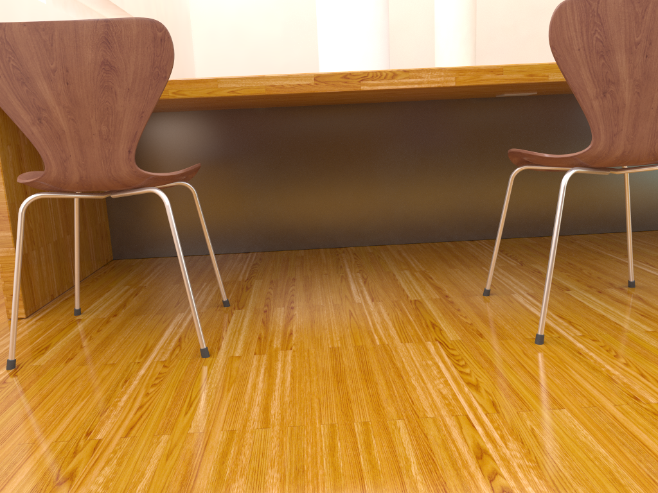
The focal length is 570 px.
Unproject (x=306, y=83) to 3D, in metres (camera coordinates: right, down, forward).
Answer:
(-0.06, -0.42, 1.45)

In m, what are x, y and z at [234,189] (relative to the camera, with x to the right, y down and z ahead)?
(-0.37, -0.22, 2.22)

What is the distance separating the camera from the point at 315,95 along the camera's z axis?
1.59 m

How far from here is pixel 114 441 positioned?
891 millimetres

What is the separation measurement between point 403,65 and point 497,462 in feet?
23.9

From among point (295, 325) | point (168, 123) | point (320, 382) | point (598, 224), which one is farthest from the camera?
point (598, 224)

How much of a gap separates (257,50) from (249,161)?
5.70 meters

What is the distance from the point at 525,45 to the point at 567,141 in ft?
19.7

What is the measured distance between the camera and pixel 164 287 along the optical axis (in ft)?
5.89

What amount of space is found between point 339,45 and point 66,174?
2373 mm

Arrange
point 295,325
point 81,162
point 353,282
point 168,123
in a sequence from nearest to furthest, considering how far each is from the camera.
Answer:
point 81,162
point 295,325
point 353,282
point 168,123

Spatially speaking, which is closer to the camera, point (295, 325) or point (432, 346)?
point (432, 346)

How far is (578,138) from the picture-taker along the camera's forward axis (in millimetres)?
2238

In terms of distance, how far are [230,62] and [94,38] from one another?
6.70m

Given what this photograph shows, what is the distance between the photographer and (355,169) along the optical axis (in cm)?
222

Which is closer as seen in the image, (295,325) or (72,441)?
(72,441)

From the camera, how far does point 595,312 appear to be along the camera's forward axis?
1383 mm

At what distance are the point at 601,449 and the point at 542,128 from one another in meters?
1.66

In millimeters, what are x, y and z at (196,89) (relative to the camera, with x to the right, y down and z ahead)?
(-334, -398, 1442)

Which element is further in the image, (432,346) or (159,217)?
(159,217)

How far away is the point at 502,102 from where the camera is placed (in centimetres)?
220

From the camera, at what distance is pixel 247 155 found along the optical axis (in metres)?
2.19

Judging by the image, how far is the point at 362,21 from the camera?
3197 mm
